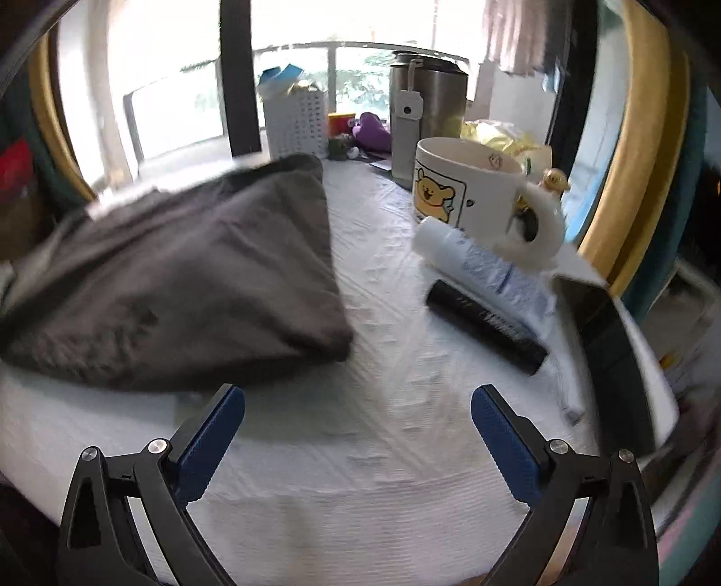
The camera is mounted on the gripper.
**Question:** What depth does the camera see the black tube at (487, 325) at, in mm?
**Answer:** 149mm

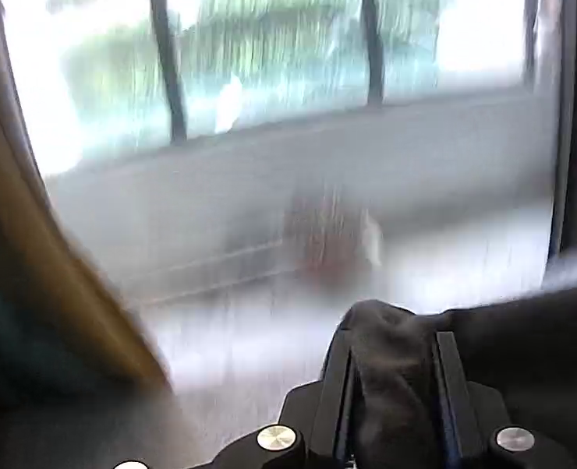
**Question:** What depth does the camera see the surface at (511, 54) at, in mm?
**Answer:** 1711mm

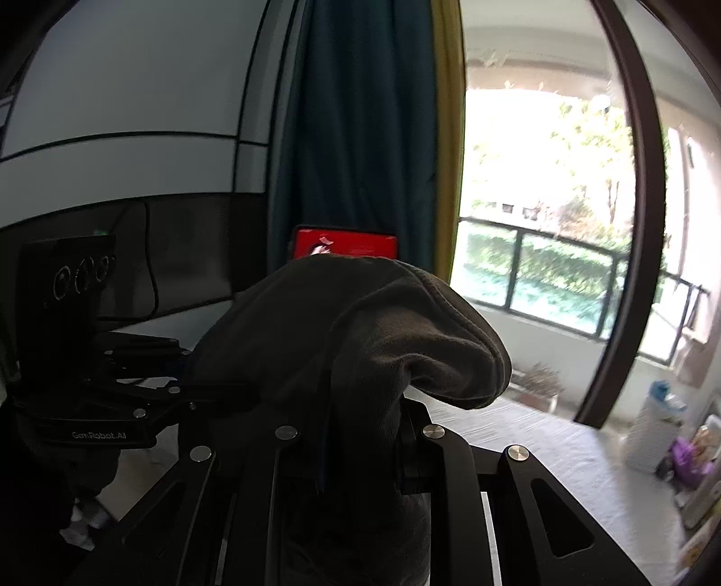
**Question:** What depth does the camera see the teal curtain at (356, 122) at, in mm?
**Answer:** 533mm

